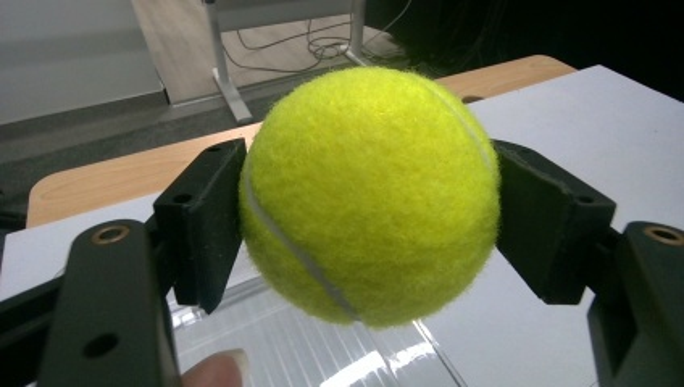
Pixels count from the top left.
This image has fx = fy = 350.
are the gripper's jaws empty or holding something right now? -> holding something
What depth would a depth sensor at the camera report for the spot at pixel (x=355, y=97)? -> roughly 8.4 cm
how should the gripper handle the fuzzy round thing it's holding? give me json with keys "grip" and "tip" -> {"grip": "gentle but firm, from both sides", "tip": "keep it centred between the jaws and lower it slowly so it doesn't roll away"}
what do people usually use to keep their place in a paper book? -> a bookmark
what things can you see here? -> a yellow tennis ball in black gripper jaws, a clear plastic item, a white sheet on a wooden table, a fingertip, and some cables on the floor.
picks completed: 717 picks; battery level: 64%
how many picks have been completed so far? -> 717 picks have been completed so far.
